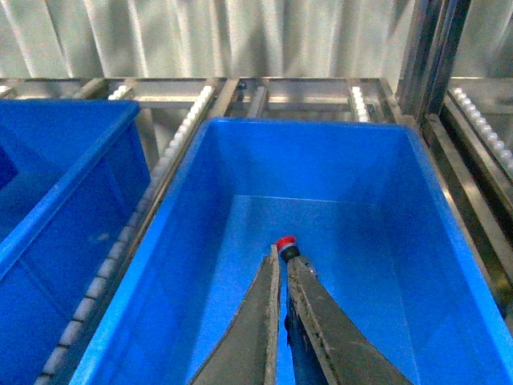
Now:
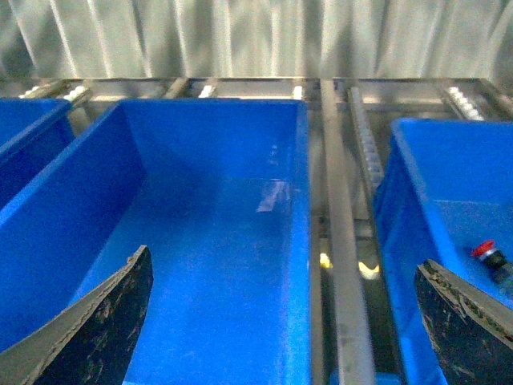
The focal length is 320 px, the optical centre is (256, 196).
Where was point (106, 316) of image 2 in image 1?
on the gripper
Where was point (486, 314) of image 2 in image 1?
on the gripper
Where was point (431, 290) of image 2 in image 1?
on the gripper
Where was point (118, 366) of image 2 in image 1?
on the gripper
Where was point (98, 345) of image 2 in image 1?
on the gripper
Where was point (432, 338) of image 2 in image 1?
on the gripper
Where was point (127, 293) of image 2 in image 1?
on the gripper
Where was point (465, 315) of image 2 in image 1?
on the gripper
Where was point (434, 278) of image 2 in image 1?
on the gripper
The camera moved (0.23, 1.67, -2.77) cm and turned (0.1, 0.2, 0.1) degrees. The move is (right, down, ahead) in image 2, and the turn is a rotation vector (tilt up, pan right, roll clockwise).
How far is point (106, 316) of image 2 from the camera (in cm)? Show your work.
In image 1: it moves with the camera, so can't triangulate
Depth ≈ 7.4 cm
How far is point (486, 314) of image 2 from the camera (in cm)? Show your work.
In image 1: it moves with the camera, so can't triangulate
Depth ≈ 7.2 cm
